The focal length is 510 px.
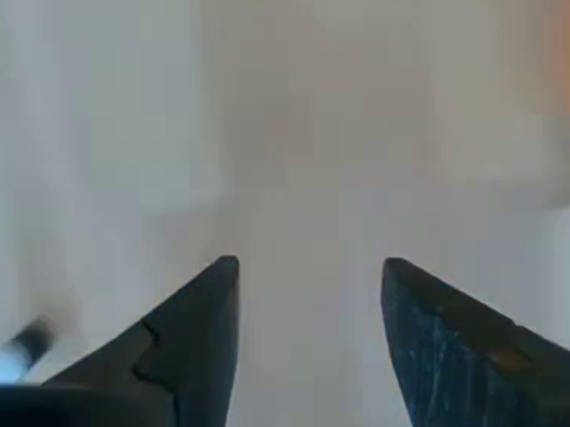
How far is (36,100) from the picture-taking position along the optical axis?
235 millimetres

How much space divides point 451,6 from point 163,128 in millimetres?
133

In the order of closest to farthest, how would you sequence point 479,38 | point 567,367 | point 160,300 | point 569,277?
1. point 567,367
2. point 479,38
3. point 569,277
4. point 160,300

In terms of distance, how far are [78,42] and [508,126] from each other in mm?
192

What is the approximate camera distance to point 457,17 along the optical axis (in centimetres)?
20.2

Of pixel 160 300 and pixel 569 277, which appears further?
pixel 160 300

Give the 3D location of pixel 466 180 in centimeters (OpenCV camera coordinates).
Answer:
(7.8, -1.4, 22.0)

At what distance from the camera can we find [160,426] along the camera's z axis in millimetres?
51

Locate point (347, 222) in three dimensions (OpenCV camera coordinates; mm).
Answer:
(28, 4, 232)

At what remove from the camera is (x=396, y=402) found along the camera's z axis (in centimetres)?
25.5

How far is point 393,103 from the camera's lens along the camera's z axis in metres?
0.215

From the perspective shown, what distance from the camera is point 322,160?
8.88 inches

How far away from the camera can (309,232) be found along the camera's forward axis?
23.6 cm

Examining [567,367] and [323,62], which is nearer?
[567,367]

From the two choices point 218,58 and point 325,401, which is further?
point 325,401

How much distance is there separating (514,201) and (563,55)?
0.201 ft

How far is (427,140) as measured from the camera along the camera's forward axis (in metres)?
0.217

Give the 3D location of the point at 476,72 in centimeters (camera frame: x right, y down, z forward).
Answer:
(7.8, -5.8, 20.7)

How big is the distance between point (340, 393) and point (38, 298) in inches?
6.54

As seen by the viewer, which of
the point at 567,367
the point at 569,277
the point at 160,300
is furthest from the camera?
the point at 160,300

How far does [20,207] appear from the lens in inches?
9.94

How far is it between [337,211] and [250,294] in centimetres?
6.0

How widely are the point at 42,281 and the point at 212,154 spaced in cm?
11.8
